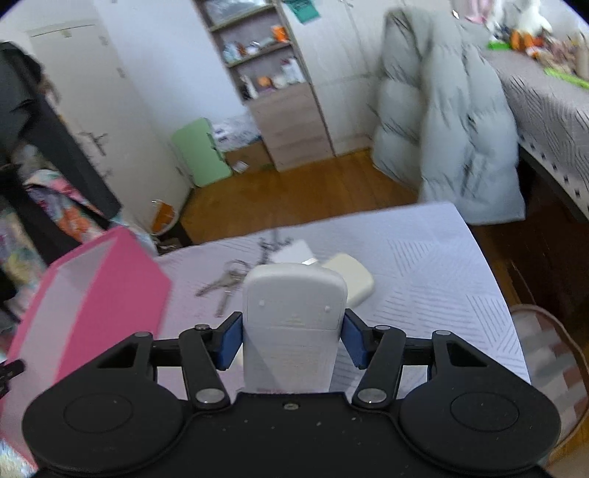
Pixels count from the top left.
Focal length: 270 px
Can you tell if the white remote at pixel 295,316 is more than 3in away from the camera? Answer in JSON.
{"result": true}
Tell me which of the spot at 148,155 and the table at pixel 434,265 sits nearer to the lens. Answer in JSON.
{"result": "table at pixel 434,265"}
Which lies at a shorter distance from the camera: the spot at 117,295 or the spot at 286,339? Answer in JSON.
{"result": "spot at 286,339"}
